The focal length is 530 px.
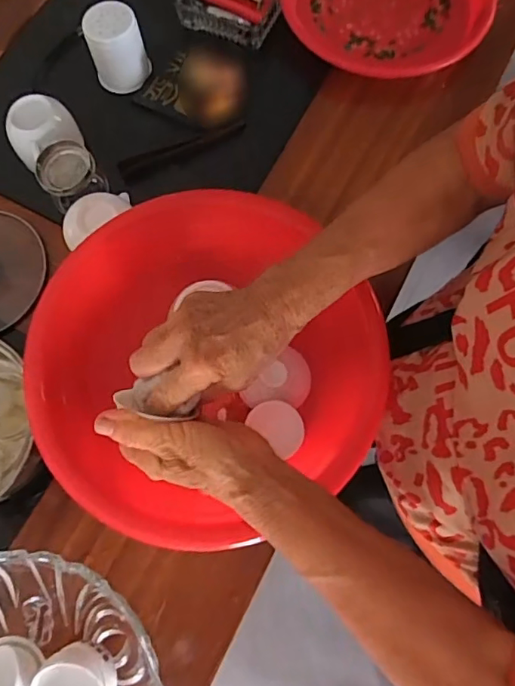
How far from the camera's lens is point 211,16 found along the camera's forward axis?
2.050ft

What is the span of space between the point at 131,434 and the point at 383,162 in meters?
0.436

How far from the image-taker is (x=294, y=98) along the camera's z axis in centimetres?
60.3

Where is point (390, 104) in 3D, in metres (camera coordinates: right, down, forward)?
(0.158, -0.286, 0.617)

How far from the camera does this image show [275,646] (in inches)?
45.54

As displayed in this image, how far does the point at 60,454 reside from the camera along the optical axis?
1.406ft

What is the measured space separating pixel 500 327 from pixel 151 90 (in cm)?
51.0

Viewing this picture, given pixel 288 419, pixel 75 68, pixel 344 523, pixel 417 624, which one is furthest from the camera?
pixel 75 68

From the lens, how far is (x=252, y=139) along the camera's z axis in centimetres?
61.3

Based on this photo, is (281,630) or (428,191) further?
(281,630)

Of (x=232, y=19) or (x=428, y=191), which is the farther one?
(x=232, y=19)

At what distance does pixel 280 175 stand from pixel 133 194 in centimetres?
17.4

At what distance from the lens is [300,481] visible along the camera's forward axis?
35.4 centimetres

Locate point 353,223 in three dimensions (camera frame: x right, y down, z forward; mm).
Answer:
(66, -85, 366)

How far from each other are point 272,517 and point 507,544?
0.132m

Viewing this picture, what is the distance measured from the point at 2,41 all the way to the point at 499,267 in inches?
26.80

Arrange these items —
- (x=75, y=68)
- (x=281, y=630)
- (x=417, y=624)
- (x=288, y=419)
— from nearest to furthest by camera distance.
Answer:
(x=417, y=624) → (x=288, y=419) → (x=75, y=68) → (x=281, y=630)

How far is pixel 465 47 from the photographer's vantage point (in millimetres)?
602

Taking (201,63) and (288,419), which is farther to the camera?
(201,63)

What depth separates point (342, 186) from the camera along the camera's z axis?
598 mm

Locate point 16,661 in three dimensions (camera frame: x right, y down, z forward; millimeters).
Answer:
(-184, 242, 410)

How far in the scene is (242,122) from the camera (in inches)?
23.68

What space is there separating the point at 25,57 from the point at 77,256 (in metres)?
0.367
